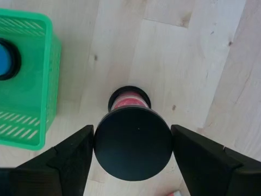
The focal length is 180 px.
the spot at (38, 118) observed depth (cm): 19.3
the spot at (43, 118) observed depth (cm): 14.2
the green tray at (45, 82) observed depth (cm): 13.6
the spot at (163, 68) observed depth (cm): 18.9
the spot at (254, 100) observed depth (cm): 19.4
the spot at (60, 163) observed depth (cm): 5.9
